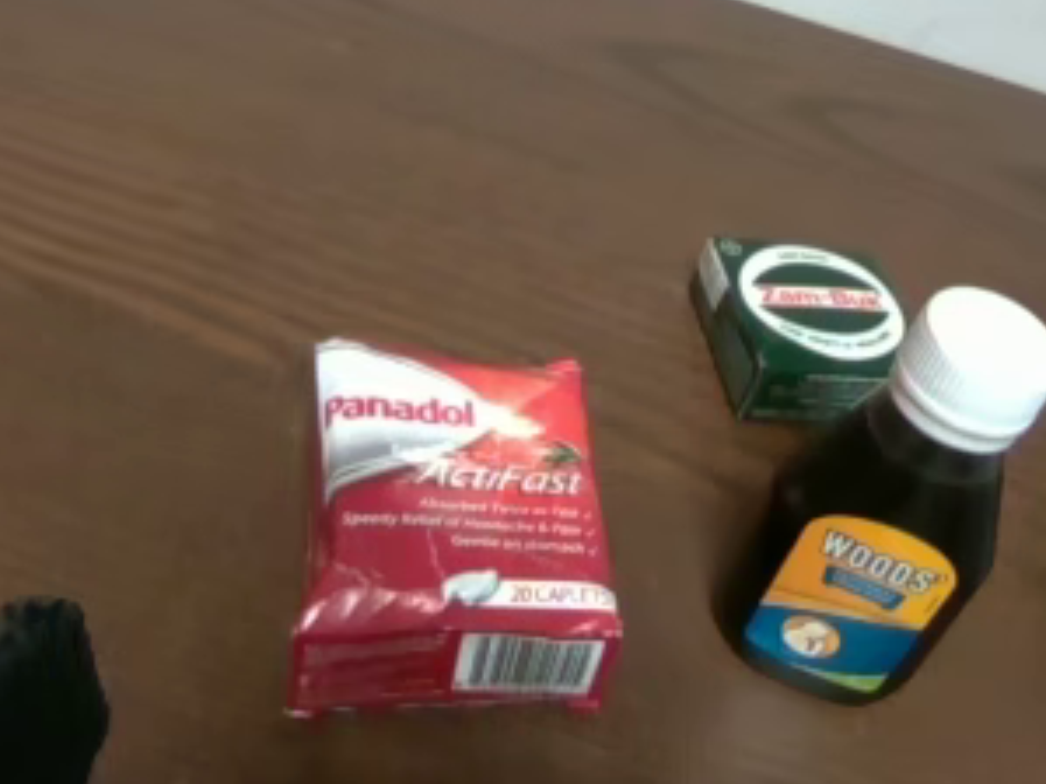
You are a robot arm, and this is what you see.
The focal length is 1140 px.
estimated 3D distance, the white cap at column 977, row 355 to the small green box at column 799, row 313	13.6 centimetres
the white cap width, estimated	3.0 centimetres
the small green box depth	35.9 centimetres
